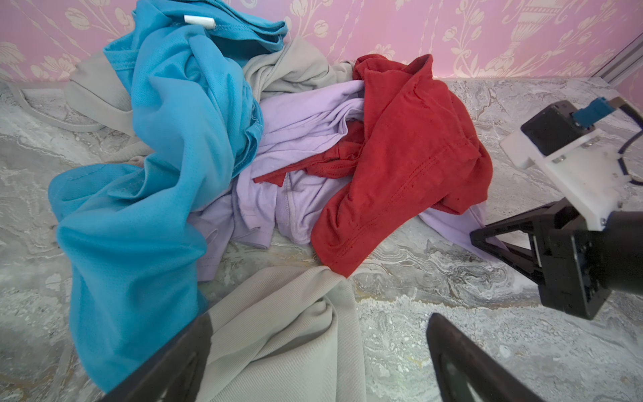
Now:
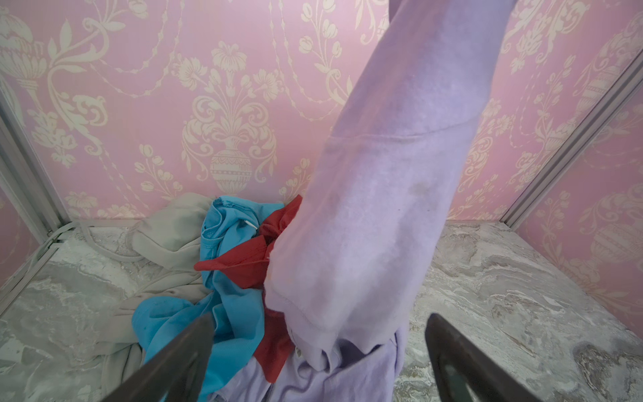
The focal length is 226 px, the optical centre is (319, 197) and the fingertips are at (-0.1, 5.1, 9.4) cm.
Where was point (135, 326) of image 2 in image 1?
[54, 206]
